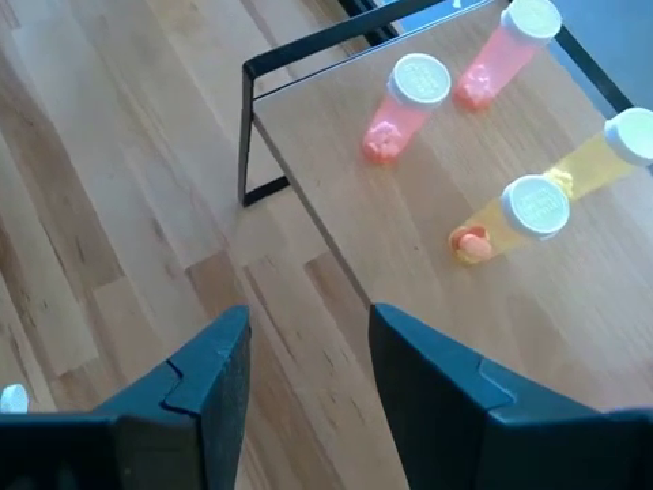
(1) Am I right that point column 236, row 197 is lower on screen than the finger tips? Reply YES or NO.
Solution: NO
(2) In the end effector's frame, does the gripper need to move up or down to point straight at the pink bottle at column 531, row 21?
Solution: up
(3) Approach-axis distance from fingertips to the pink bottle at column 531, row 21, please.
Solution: about 0.143 metres
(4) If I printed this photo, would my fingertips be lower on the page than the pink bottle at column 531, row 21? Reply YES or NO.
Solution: YES
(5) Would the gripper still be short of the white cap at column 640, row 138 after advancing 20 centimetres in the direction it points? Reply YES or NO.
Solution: NO
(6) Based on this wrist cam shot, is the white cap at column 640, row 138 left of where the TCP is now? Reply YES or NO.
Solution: NO
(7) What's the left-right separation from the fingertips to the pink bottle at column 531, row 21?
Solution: 0.114 metres to the right
